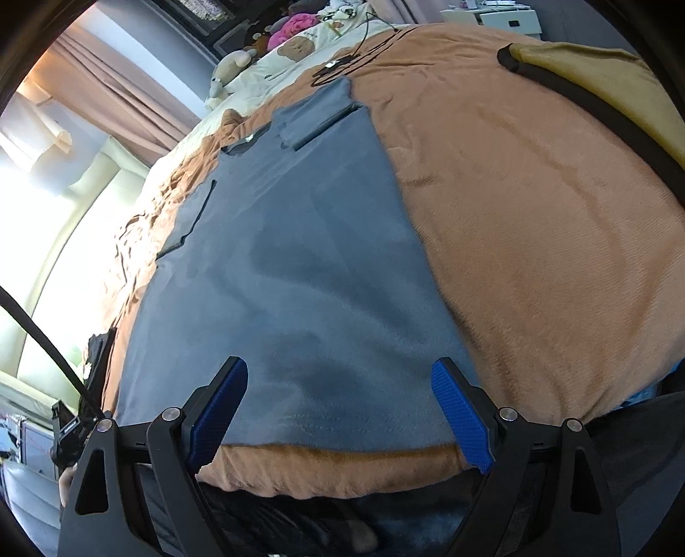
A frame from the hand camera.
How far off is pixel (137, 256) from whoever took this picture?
82.6 cm
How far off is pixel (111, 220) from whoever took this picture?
116.2 cm
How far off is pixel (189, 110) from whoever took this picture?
131.6 cm
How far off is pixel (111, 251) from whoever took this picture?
85.5 cm
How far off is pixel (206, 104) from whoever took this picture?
128.3 cm
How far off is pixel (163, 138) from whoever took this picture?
137.8 cm
